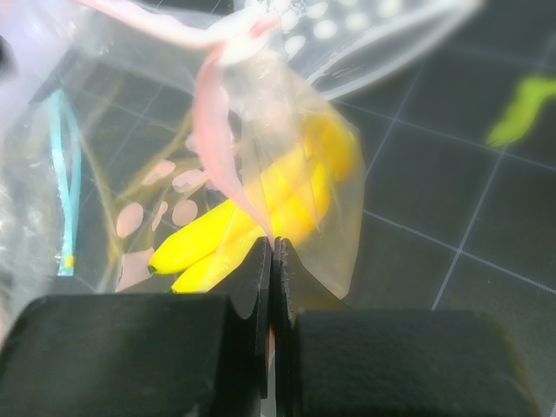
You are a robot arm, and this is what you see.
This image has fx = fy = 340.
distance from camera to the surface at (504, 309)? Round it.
29 centimetres

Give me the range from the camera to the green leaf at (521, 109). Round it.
19 centimetres

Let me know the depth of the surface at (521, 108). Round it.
20 centimetres

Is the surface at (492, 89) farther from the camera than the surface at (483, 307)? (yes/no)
yes

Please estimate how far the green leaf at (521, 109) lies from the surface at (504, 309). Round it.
18 centimetres

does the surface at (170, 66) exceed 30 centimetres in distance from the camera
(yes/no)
yes

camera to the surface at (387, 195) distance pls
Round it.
34 centimetres

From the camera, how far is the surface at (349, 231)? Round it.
33 centimetres

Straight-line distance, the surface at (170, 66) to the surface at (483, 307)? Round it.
48 centimetres

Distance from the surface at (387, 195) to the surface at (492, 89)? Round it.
16 centimetres

